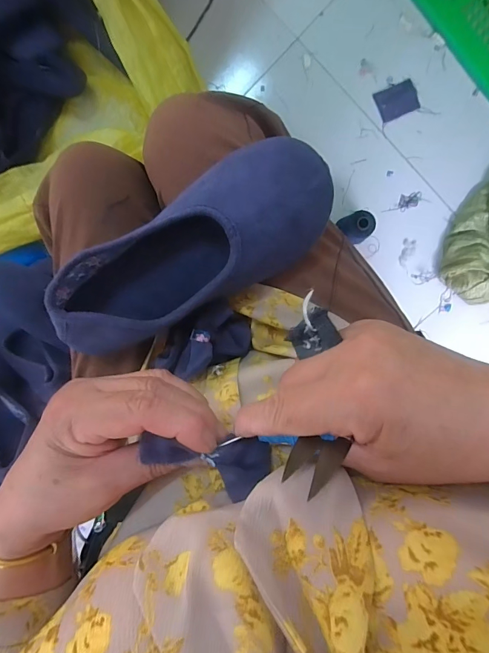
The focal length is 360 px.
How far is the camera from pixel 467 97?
2.411ft

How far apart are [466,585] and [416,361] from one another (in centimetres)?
8.4

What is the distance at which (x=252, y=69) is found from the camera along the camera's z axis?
0.739 meters

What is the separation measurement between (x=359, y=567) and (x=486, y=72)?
0.942 metres

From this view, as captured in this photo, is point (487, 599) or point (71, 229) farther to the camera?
point (71, 229)

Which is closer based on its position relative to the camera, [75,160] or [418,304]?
[75,160]

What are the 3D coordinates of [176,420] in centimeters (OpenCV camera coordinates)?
(-3.5, 4.8, 18.5)

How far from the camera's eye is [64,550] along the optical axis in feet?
0.790

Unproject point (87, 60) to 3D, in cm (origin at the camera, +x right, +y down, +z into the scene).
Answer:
(-32.0, -54.2, 74.0)

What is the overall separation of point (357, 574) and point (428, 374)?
3.42 inches

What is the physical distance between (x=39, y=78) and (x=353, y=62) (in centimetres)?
62.6

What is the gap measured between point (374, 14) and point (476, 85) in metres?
0.249

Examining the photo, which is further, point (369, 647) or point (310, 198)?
point (310, 198)

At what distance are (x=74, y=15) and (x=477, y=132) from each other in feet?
2.719

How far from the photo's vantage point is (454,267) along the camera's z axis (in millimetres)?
745

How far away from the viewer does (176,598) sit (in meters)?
0.150

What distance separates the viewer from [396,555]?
14.5 centimetres

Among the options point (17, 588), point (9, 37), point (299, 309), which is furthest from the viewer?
point (9, 37)

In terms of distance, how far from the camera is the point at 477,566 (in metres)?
0.132

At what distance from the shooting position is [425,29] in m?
0.719

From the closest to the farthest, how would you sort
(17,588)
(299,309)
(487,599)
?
(487,599)
(17,588)
(299,309)

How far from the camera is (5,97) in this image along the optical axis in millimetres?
699

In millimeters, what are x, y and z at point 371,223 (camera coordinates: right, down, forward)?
(235, -190, 673)
